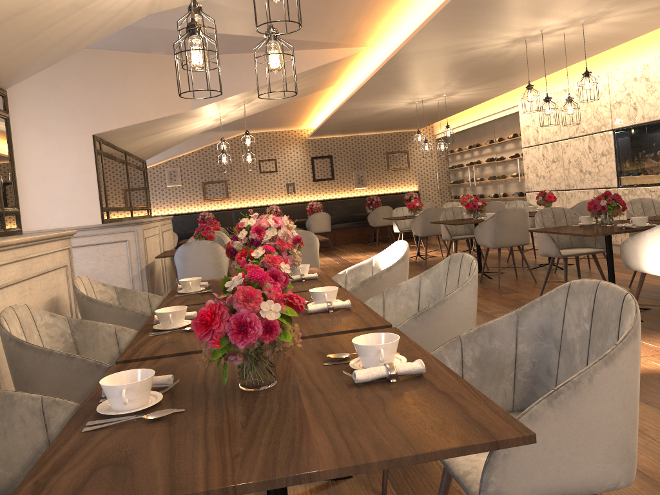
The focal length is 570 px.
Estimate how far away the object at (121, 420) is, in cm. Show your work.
Edges: (85, 426), (184, 410)
Real span: about 22.2 cm
Apparent span = sqrt((184 - 85)^2 + (426 - 410)^2) = 100 px
Depth = focal length * real span / apparent span = 570 * 22.2 / 100 = 126.5 cm
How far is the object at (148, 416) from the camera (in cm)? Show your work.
Edges: (84, 427), (184, 409)
Real span: about 21.8 cm
Apparent span = sqrt((184 - 84)^2 + (427 - 409)^2) = 102 px
Depth = focal length * real span / apparent span = 570 * 21.8 / 102 = 121.8 cm
